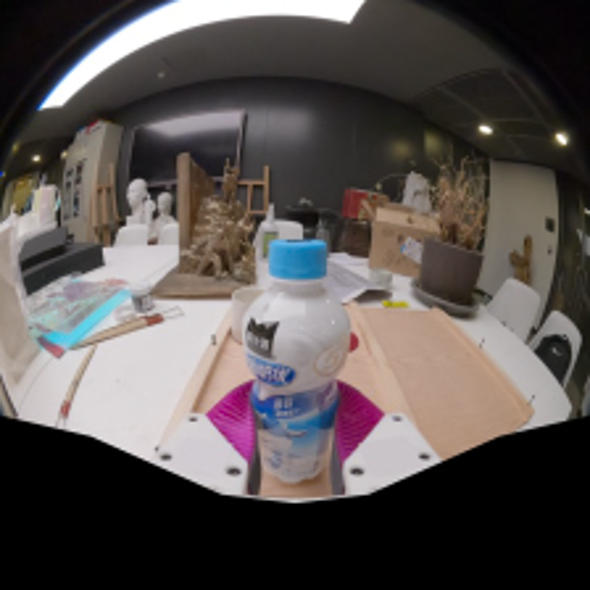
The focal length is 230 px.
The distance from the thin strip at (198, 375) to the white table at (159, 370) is 8.1 centimetres.
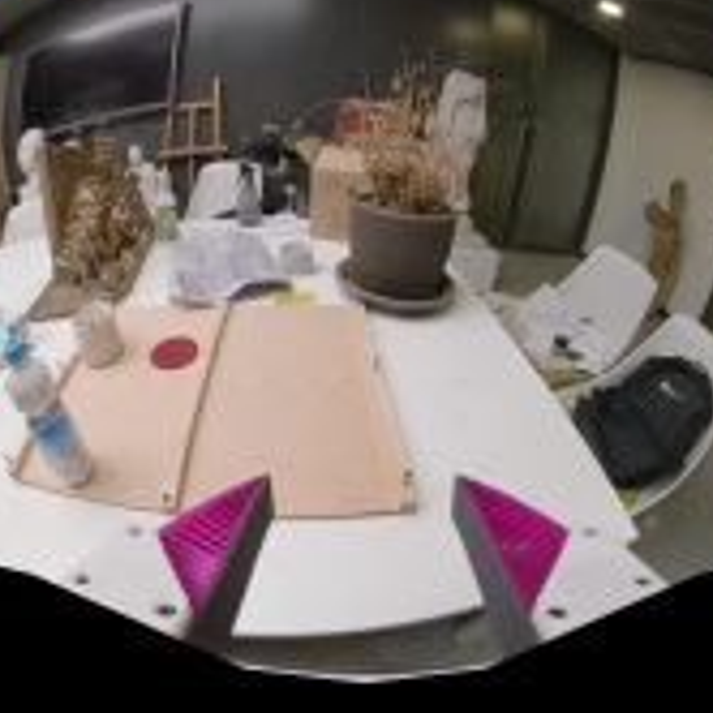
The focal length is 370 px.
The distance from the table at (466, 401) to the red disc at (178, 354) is 49.0 centimetres.
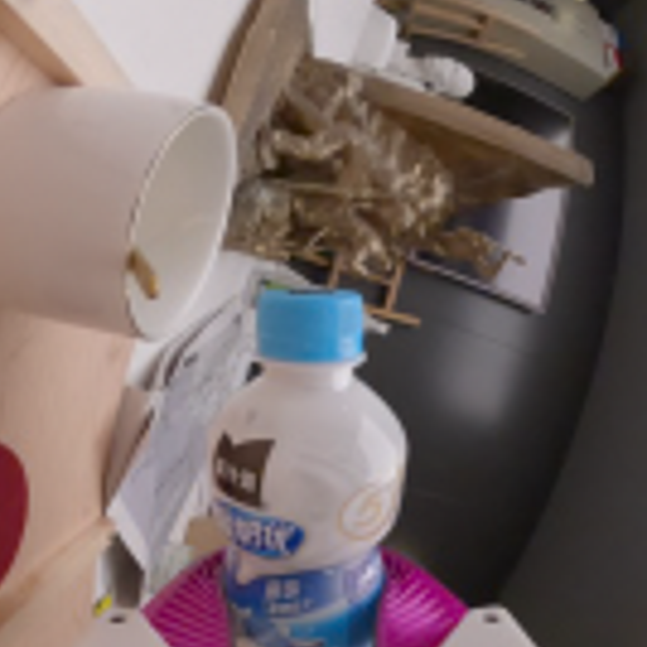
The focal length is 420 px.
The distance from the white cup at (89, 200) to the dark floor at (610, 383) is 288.0 centimetres.
